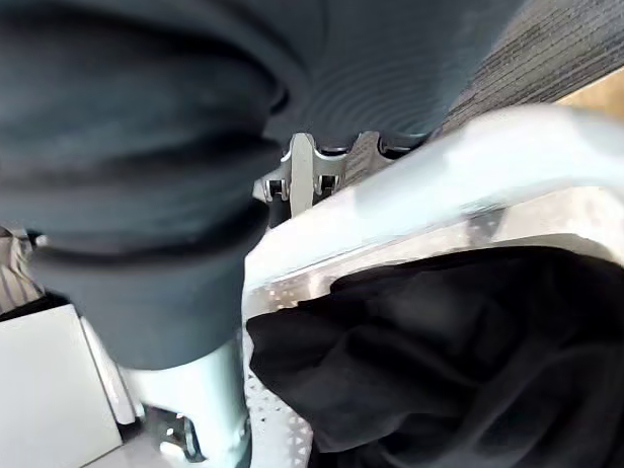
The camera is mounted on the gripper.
Q1. Along the viewing direction, how far away is the surface at (265,82)?
A. 5.0 centimetres B. 7.1 centimetres
A1. A. 5.0 centimetres

Q2. Find the difference in distance from the camera, the surface at (526,163) versus the surface at (231,383).
A. 1.5 centimetres B. 5.0 centimetres C. 2.7 centimetres
A2. B. 5.0 centimetres

Q3. When you look at this photo, can you tell me which of the two, the surface at (54,455) or the surface at (232,330), is positioned farther away from the camera that took it?
A. the surface at (232,330) B. the surface at (54,455)
A3. B. the surface at (54,455)

Q4. Where along the depth axis is the surface at (158,352), counting from the camera?
A. 6.0 centimetres B. 1.6 centimetres C. 3.9 centimetres D. 2.5 centimetres
A4. A. 6.0 centimetres

Q5. Depth of the surface at (221,329) from the viewer?
A. 3.2 centimetres B. 1.6 centimetres C. 6.5 centimetres
A5. C. 6.5 centimetres

